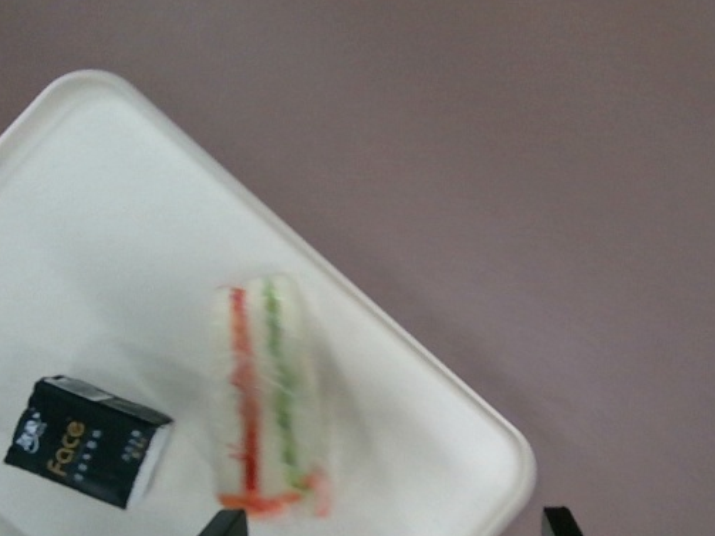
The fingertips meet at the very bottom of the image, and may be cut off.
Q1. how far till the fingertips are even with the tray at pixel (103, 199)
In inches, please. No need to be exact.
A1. 8 inches.

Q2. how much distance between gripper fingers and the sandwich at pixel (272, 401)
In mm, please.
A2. 139 millimetres.

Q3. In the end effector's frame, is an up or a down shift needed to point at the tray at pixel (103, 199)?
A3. Up.

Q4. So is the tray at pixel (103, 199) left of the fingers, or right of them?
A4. Left.

